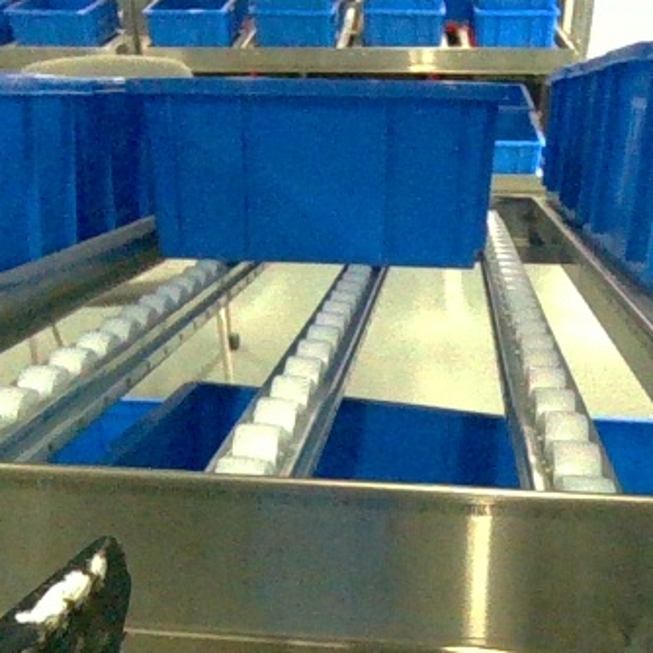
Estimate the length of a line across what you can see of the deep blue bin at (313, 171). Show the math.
Real size ≈ 32.2 cm
Endpoints: (151, 168), (489, 175)
Size in the image = √((489 - 151)² + (175 - 168)²) = 338 px
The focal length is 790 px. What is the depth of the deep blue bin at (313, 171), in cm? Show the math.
Distance from the camera = focal length × real size / size in the image = 790 × 32.2 / 338 = 75.3 cm
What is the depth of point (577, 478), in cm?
33.2
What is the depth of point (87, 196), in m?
0.737
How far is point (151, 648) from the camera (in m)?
0.301
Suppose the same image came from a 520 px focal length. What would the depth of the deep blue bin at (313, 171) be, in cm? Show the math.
Distance from the camera = focal length × real size / size in the image = 520 × 32.2 / 338 = 49.5 cm
